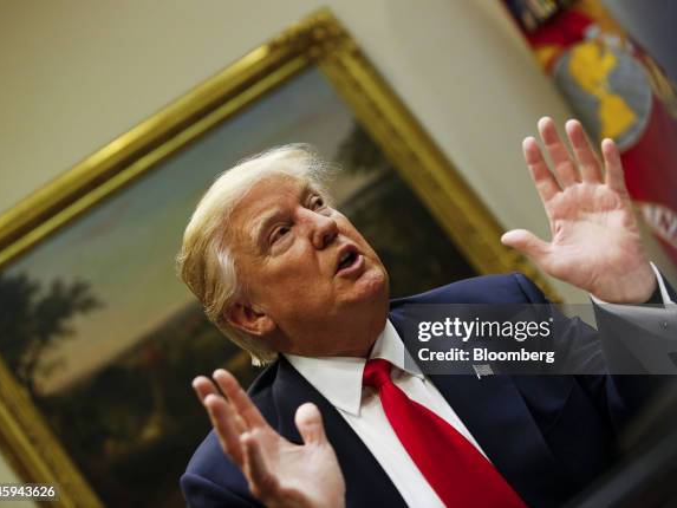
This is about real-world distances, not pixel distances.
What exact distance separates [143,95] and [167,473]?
0.99 meters

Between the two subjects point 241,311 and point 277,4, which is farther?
point 277,4

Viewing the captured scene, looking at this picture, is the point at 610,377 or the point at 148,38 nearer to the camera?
the point at 610,377

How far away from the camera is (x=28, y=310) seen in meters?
2.40

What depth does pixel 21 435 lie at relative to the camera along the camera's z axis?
2137mm

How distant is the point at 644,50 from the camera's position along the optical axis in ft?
8.43

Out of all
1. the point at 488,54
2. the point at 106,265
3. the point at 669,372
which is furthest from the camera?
the point at 488,54

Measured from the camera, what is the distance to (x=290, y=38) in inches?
113

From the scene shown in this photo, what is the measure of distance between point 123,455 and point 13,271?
20.8 inches

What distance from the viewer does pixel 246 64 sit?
9.00ft

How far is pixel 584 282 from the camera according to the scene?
4.94ft

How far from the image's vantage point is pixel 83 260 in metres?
2.46

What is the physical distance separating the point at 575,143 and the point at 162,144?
1.34m

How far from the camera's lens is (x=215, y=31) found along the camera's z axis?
2729mm

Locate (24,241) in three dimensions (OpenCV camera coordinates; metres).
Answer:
(-0.76, -0.03, 2.34)

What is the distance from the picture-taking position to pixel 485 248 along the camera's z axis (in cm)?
285

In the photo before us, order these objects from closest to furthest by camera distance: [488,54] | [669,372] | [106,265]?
1. [669,372]
2. [106,265]
3. [488,54]

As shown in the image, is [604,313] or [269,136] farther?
[269,136]

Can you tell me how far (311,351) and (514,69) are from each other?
175cm

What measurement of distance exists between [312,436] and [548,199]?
0.54m

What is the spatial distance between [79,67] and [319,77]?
758mm

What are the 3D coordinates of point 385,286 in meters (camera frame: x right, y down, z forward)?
(0.08, 0.05, 1.58)

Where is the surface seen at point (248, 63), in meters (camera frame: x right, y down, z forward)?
(-0.26, -0.54, 2.75)
